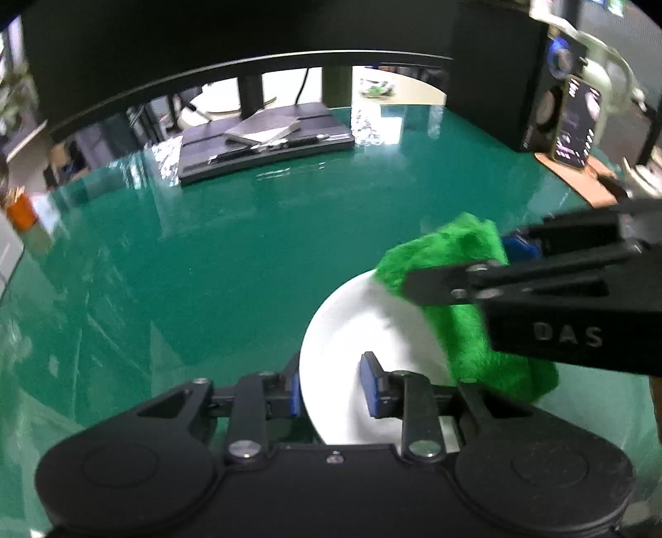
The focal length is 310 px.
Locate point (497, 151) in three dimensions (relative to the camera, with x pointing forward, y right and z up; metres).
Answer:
(0.394, 0.248, 0.208)

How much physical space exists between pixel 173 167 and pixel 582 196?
0.582m

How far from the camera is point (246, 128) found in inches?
14.16

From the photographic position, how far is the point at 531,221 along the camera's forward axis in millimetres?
284

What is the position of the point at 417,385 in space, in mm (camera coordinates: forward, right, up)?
(95, 27, -33)

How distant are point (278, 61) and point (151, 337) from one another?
31.4 centimetres

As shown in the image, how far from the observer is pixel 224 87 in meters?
0.790

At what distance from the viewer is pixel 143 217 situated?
0.285m

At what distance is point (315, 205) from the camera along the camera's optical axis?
11.29 inches

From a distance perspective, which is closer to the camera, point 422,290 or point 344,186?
point 422,290

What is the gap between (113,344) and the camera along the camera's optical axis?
7.46 inches

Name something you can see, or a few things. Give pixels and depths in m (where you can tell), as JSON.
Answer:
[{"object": "black tower", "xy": [496, 82], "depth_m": 0.370}, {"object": "phone", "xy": [577, 120]}, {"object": "white bowl", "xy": [364, 327], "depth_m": 0.159}, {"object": "cloth", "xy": [463, 331], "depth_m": 0.138}]

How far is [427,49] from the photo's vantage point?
12.07 inches

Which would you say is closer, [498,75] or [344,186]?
[344,186]

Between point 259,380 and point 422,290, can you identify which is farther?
point 422,290

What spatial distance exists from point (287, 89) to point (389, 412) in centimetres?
84.3

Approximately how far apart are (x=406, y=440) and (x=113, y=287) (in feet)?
0.892

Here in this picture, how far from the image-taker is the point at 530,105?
0.335m
